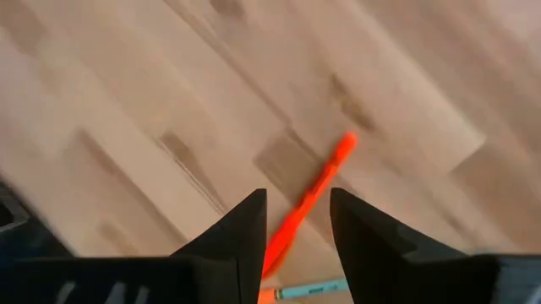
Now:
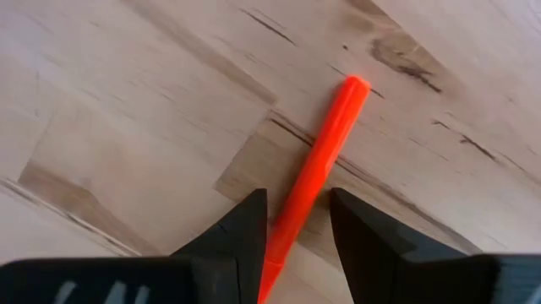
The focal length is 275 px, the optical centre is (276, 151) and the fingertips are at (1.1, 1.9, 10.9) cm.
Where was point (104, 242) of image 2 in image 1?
[199, 189]
